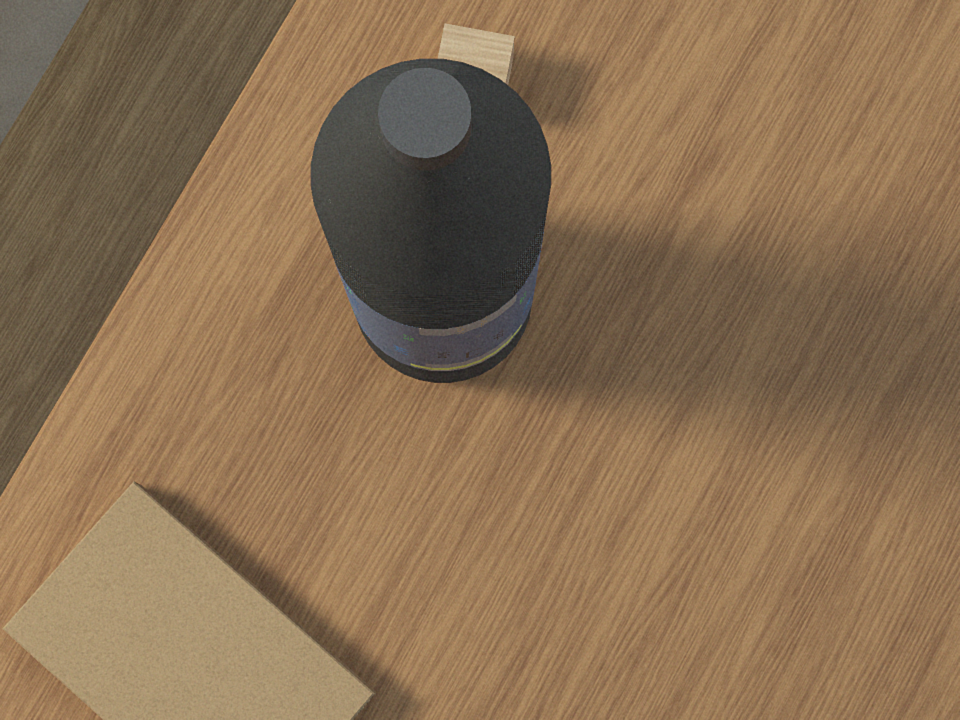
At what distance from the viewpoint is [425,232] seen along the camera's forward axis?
0.631 meters

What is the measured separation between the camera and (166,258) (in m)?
0.897

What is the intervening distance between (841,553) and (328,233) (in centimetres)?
34.3

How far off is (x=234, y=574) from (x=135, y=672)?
64 millimetres

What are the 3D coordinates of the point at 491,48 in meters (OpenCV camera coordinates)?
(0.006, -0.150, 0.878)

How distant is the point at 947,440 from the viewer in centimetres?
88.4

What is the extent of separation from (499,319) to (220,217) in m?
0.202

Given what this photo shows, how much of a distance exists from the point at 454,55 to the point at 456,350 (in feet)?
0.543

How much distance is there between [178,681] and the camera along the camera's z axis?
84.6 centimetres

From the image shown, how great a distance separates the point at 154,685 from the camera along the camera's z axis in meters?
0.845

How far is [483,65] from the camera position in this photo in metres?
0.877

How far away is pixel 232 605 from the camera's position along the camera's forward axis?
2.792 feet

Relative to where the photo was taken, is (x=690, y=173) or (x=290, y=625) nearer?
(x=290, y=625)

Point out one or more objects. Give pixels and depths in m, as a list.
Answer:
- bottle (434, 213): 0.624 m

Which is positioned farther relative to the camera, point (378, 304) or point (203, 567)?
point (203, 567)

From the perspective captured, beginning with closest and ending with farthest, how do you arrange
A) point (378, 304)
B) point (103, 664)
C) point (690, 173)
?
point (378, 304)
point (103, 664)
point (690, 173)

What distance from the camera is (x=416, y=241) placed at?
25.03 inches

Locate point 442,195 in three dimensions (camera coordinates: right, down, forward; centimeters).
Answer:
(-1.3, -5.6, 61.7)
